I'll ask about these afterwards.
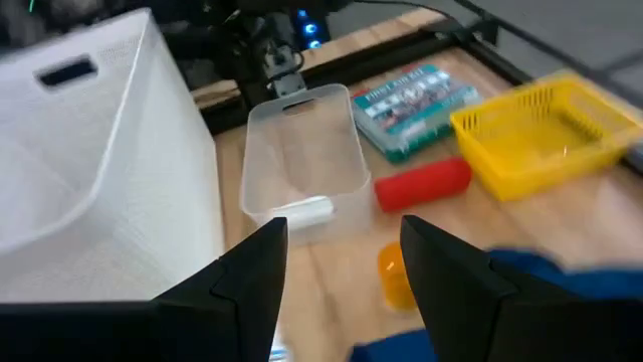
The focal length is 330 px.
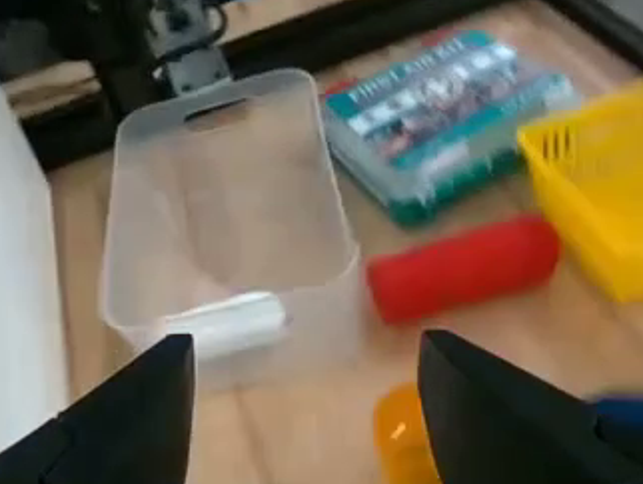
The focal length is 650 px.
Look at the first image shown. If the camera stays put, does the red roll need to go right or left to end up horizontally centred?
left
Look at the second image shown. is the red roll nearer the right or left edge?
right
